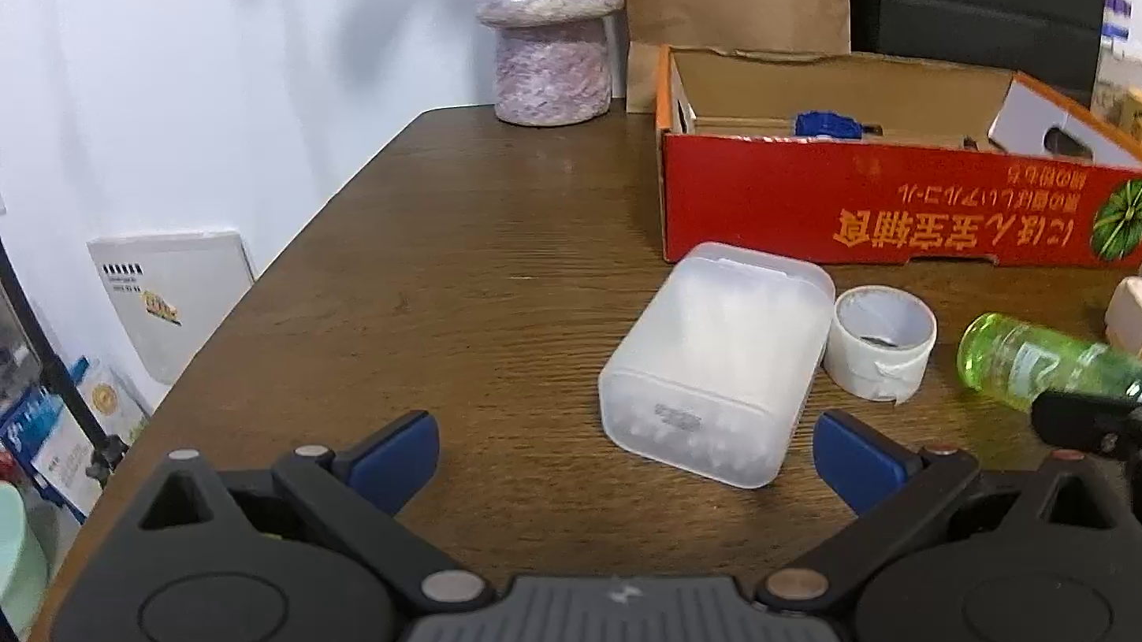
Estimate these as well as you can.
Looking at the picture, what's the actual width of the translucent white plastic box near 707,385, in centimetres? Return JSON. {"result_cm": 6.1}
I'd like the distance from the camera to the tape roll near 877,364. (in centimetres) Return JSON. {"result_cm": 20.4}
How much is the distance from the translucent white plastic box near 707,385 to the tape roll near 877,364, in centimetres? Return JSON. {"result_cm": 7.6}
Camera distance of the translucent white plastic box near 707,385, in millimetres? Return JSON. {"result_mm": 173}
